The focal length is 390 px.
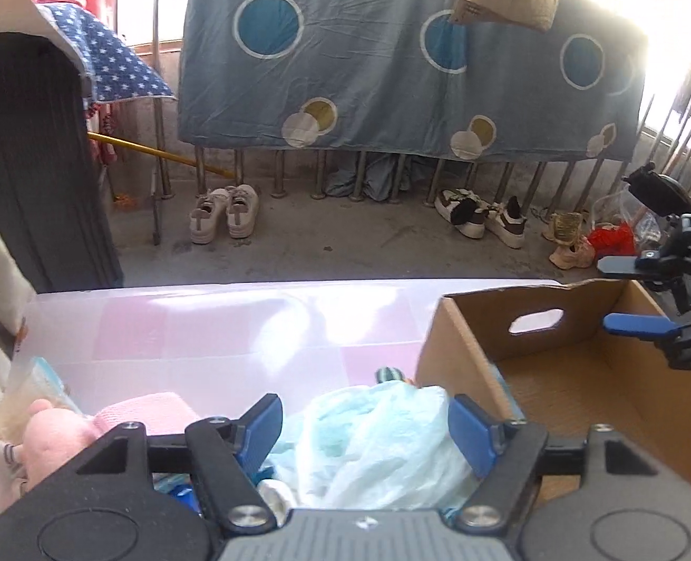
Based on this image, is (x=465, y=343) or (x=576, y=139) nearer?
(x=465, y=343)

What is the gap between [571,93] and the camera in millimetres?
1162

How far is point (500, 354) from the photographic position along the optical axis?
0.418 m

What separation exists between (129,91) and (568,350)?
0.840 metres

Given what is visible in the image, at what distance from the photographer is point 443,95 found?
3.914 ft

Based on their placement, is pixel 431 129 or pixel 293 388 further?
pixel 431 129

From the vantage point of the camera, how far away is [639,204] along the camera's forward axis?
136.3cm

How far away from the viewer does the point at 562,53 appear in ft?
3.484

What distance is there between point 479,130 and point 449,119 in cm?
12.6

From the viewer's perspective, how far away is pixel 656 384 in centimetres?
34.7

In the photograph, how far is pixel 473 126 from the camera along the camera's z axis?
49.81 inches

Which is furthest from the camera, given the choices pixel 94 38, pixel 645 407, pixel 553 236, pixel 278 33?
pixel 553 236

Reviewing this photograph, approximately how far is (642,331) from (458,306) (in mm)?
166

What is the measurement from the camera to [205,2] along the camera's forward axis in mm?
911

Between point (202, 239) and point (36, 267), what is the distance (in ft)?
2.326

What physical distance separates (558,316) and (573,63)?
3.951 ft

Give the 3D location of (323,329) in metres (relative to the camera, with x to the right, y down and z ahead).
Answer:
(-0.025, 0.055, 0.442)

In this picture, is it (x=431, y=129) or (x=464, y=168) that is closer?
(x=431, y=129)

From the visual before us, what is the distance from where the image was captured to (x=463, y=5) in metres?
0.820

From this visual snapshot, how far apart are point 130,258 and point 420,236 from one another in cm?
98.7

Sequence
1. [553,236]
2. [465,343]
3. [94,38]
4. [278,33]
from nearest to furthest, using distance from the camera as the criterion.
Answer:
[465,343], [94,38], [278,33], [553,236]

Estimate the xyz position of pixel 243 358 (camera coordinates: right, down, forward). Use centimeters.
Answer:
(-11.0, 8.2, 40.4)

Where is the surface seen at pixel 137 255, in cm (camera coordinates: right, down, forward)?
(-66.9, -8.9, 114.0)
